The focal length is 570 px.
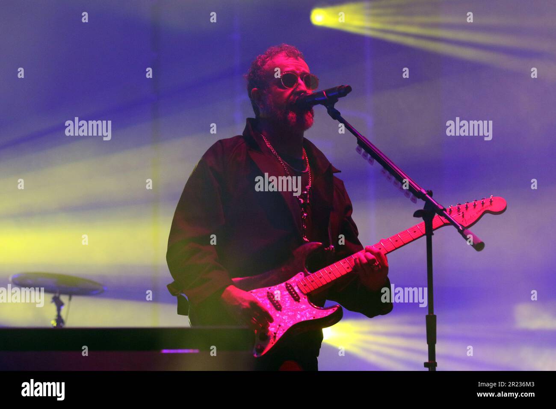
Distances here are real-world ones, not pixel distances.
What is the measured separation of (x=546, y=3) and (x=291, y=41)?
1.56m

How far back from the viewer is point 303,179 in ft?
10.3

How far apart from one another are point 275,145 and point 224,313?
977 millimetres

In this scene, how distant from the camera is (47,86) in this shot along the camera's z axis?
351 cm

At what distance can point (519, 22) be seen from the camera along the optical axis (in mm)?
3453

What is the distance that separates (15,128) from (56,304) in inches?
44.4

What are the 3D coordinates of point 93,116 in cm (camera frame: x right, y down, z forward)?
(-110, -52, 341)

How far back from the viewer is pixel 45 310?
3266 mm

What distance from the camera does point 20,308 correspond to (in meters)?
3.33

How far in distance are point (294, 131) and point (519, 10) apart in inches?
62.2

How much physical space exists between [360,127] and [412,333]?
1.21 meters

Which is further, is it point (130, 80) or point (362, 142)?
point (130, 80)

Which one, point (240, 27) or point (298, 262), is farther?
point (240, 27)

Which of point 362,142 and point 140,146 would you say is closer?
point 362,142

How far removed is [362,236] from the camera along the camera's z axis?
10.7 ft

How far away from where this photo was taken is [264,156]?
10.2 feet

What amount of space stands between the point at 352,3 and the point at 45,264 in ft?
7.82

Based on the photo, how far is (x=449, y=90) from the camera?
340 cm

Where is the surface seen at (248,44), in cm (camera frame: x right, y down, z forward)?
(-17, -95, 339)

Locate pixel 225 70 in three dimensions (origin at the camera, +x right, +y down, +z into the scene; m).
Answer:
(-0.31, -0.80, 3.43)

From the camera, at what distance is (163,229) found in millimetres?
3322
